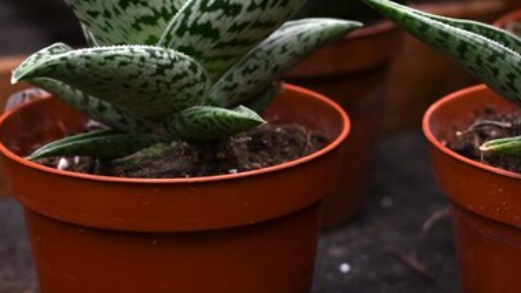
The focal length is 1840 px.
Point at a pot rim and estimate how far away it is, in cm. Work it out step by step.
Location: (179, 179)
Endpoints: (6, 157), (347, 135)
Apparent span = √((347 - 6)² + (157 - 135)²) = 342 px
Real span ≈ 12.0 cm
Depth = focal length × real span / apparent span = 1840 × 12.0 / 342 = 64.6 cm
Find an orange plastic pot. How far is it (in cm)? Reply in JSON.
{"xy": [175, 277], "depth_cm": 62.2}
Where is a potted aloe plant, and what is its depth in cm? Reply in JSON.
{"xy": [151, 98], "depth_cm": 60.4}
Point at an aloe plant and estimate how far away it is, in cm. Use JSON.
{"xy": [171, 6], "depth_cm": 60.8}
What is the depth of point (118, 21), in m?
0.61
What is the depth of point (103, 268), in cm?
62.4
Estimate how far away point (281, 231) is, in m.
0.63
